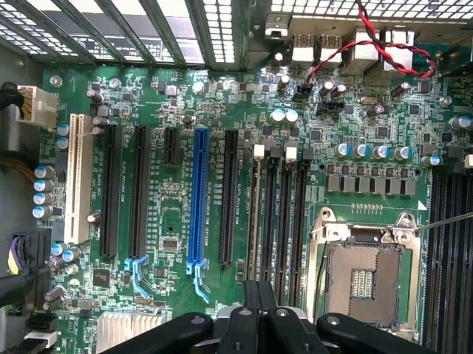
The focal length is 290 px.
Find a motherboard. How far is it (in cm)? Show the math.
Position in the image: (196, 184)
Endpoints: (35, 209), (429, 211)
Apparent size = √((429 − 35)² + (211 − 209)²) = 394 px
Actual size ≈ 27.3 cm
Distance from the camera = focal length × actual size ÷ apparent size = 290 × 27.3 ÷ 394 = 20.1 cm
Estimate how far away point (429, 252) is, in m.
0.20
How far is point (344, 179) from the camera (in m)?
0.20
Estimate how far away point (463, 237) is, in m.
0.20
